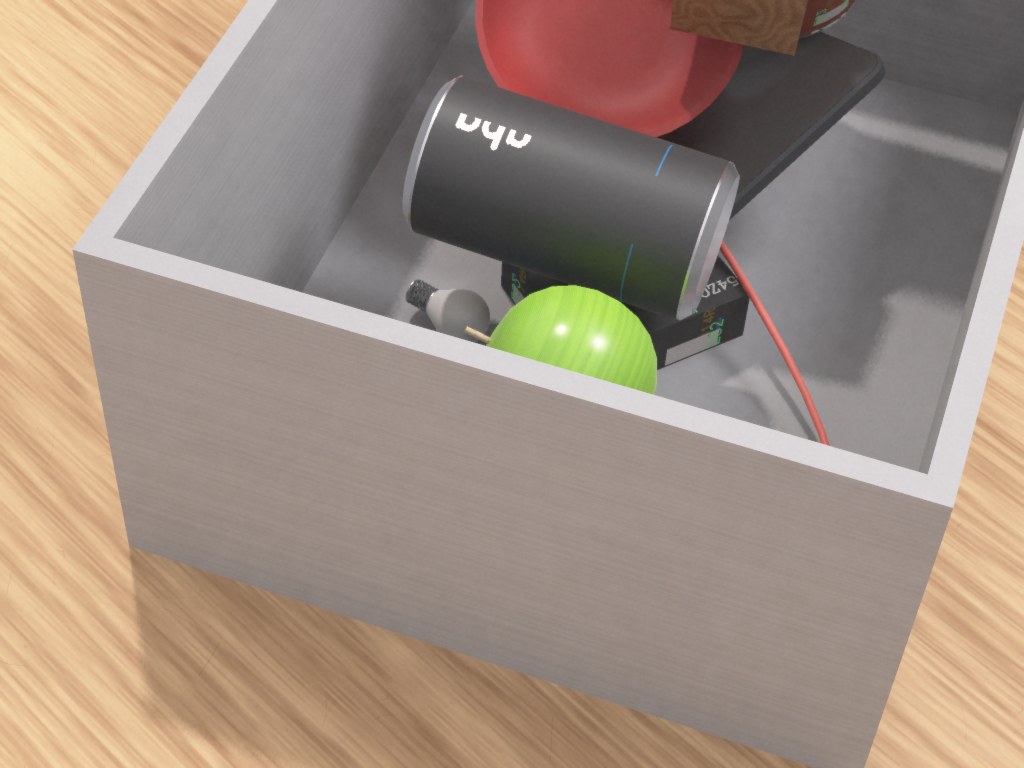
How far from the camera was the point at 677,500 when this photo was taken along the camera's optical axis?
650 mm

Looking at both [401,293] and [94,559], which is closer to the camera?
[94,559]

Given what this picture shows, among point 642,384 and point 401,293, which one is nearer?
point 642,384

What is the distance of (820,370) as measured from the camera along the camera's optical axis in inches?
33.96

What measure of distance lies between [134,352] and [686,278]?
0.211m

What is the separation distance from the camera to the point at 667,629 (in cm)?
70.6

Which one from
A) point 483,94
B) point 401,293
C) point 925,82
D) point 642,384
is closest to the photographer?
point 642,384

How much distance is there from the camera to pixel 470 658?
2.508 ft

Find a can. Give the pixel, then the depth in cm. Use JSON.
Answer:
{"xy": [569, 196], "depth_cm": 76.0}

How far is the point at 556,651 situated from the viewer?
741mm

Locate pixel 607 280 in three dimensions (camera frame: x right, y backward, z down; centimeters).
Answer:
(3.7, -77.2, -4.0)

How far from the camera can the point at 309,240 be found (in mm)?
872

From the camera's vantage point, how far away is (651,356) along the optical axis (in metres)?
0.740

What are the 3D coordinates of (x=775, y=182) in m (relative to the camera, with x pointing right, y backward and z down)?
(0.125, -0.938, -0.096)

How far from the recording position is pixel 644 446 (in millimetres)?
636

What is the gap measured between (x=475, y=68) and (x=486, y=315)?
0.183 meters

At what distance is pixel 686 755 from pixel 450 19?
416mm

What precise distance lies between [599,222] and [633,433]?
14.8cm
